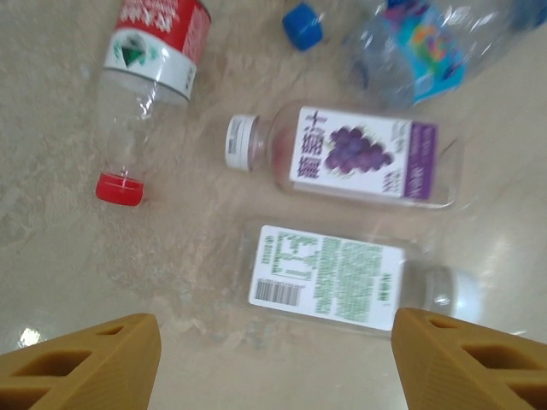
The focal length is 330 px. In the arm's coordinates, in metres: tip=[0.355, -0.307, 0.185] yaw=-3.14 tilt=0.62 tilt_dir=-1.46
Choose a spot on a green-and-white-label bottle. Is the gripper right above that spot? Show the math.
Green-and-white-label bottle: pixel (330, 280)
Spot straight below the gripper: (286, 286)
Offset right in the picture: about 0.028 m
Offset up in the picture: about 0.004 m
Picture right, in the arm's axes = (cos(yaw), sin(yaw)) = (cos(-3.14), sin(-3.14)) = (-1.000, -0.002)
Picture up, in the arm's axes = (-sin(yaw), cos(yaw)) = (0.002, -1.000)
Move = offset right * picture right + offset up * picture up = 0.028 * (-1.000, -0.002) + 0.004 * (0.002, -1.000) = (-0.028, -0.004) m
Target = tip + move = (0.355, -0.307) + (-0.028, -0.004) = (0.327, -0.311) m
Distance to move = sqrt((-0.028)^2 + (-0.004)^2) = 0.028 m
Lined up (within 0.02 m)? 0.028 >= 0.02, so no
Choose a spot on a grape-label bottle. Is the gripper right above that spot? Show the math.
Grape-label bottle: pixel (359, 158)
Spot straight below the gripper: (286, 286)
Offset right in the picture: about 0.048 m
Offset up in the picture: about 0.084 m
Picture right, in the arm's axes = (cos(yaw), sin(yaw)) = (cos(-3.14), sin(-3.14)) = (-1.000, -0.002)
Picture up, in the arm's axes = (-sin(yaw), cos(yaw)) = (0.002, -1.000)
Move = offset right * picture right + offset up * picture up = 0.048 * (-1.000, -0.002) + 0.084 * (0.002, -1.000) = (-0.048, -0.084) m
Target = tip + move = (0.355, -0.307) + (-0.048, -0.084) = (0.307, -0.391) m
Distance to move = sqrt((-0.048)^2 + (-0.084)^2) = 0.097 m
Lined up (within 0.02 m)? 0.097 >= 0.02, so no
